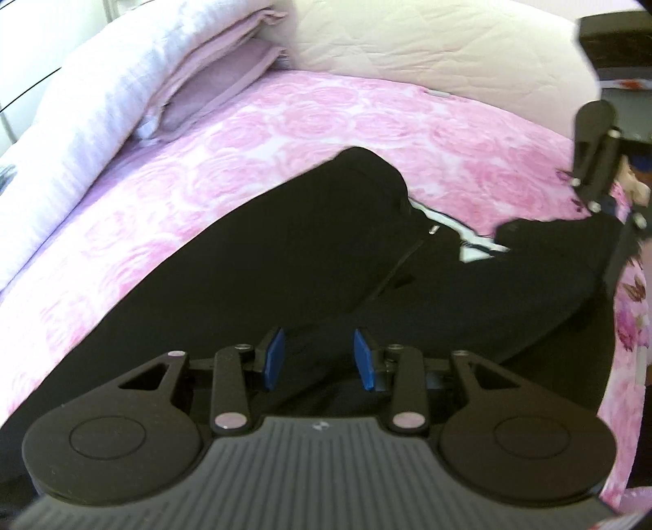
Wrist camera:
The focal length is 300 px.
Measured from the camera, the farther of the spot at pixel (x=239, y=74) and the spot at pixel (x=235, y=38) is the spot at pixel (x=239, y=74).
The distance of the spot at pixel (x=239, y=74) from the spot at pixel (x=441, y=29) is about 17.8 inches.
In this image, the depth of the spot at pixel (x=261, y=180) is roughly 16.1 inches.
